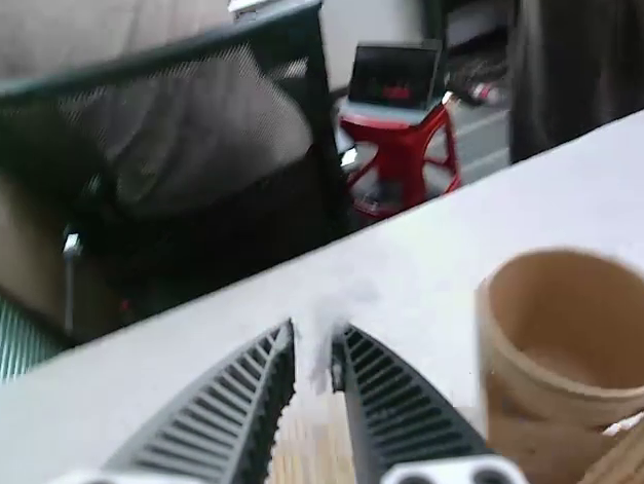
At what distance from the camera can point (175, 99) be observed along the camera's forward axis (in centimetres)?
60.0

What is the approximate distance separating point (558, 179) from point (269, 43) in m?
0.375

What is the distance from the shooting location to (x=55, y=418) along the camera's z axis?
0.402m

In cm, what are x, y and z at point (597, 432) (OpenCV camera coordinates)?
(11.2, 7.7, 18.8)

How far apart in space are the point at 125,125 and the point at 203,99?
4.22 inches

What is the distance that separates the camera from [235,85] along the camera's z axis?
61.1 cm

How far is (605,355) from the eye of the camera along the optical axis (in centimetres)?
22.6

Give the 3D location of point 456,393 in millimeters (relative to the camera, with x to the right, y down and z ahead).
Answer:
(102, 115, 354)

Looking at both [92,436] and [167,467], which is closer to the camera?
[167,467]

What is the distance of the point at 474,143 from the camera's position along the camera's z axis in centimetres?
174.6

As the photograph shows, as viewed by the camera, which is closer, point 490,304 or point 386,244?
point 490,304

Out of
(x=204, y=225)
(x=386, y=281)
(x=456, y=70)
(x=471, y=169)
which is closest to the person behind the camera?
(x=386, y=281)

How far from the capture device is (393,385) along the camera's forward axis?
10.1 centimetres

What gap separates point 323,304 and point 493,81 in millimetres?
1891

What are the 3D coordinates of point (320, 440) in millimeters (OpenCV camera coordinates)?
(-1, 145, 340)

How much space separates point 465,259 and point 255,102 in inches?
14.21

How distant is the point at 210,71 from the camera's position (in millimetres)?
589

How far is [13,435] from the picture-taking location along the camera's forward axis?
0.400 m

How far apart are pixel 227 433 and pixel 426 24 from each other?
2160 millimetres

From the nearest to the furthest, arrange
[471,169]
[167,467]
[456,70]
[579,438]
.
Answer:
1. [167,467]
2. [579,438]
3. [471,169]
4. [456,70]

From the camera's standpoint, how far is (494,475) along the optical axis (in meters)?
0.073

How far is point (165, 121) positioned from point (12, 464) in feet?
1.379

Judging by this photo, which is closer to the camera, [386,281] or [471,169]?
[386,281]
